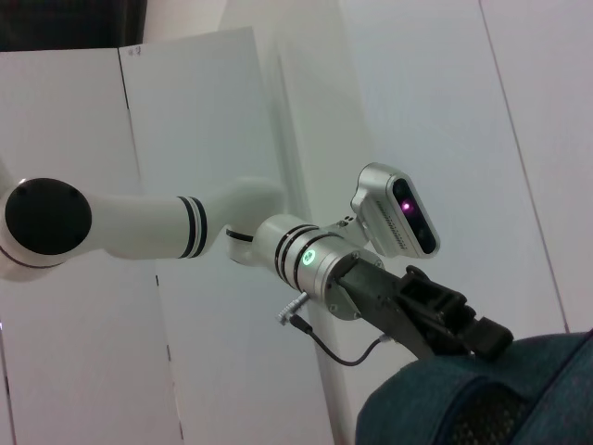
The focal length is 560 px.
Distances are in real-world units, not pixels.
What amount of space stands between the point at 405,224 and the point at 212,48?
1.08 meters

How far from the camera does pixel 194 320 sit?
4.423 feet

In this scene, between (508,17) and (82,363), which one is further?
(82,363)

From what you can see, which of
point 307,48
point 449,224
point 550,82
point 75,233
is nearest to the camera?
point 75,233

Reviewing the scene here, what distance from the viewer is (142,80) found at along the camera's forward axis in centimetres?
136.7

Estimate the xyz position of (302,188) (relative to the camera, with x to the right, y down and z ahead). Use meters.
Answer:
(-0.001, -0.083, 1.305)

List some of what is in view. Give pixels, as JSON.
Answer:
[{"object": "bag", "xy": [482, 400]}]

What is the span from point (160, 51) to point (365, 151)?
65.7cm

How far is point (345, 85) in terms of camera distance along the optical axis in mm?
1043

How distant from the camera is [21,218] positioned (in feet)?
1.30

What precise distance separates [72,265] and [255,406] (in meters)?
0.54

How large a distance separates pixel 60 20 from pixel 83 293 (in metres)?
3.23

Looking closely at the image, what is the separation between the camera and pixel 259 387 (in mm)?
1343

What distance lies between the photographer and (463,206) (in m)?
0.79

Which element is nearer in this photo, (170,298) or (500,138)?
(500,138)

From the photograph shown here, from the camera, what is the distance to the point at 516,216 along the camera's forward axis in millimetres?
699

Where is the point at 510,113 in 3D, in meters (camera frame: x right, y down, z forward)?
(0.251, -0.133, 0.681)

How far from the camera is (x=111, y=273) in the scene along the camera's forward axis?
52.29 inches
